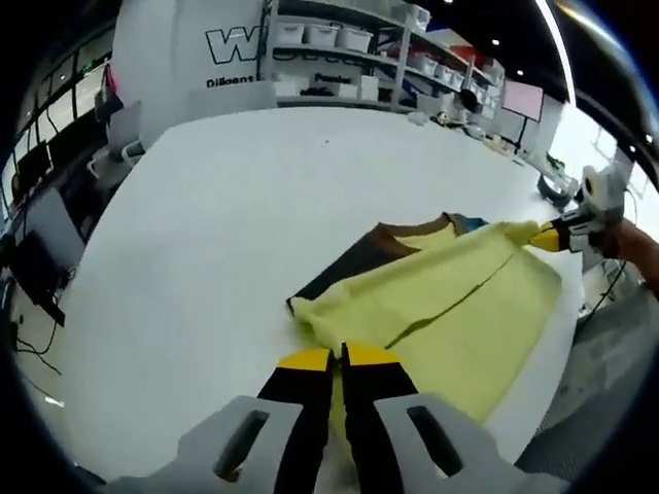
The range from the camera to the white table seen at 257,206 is 255 mm.
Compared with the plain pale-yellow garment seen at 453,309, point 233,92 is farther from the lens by 590 mm.
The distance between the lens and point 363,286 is 173 mm.
